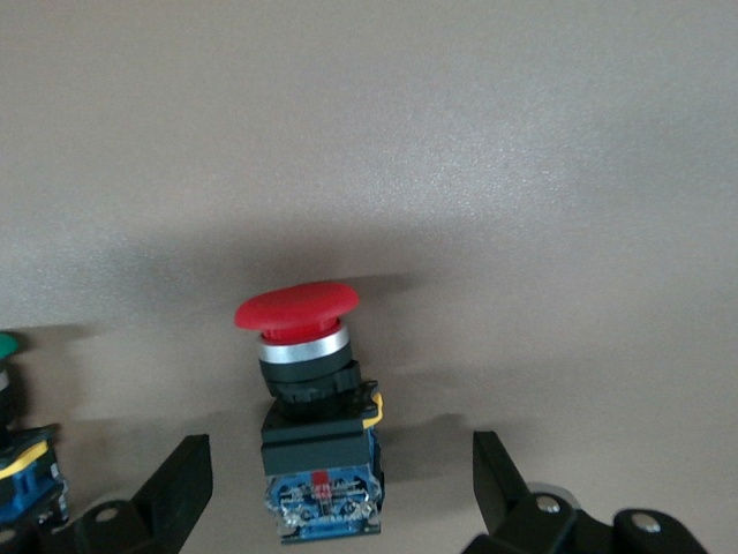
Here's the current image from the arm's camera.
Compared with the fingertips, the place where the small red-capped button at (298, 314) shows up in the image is higher.
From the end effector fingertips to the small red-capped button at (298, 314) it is 5.8 cm.
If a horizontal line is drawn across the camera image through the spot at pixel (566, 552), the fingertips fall above it.
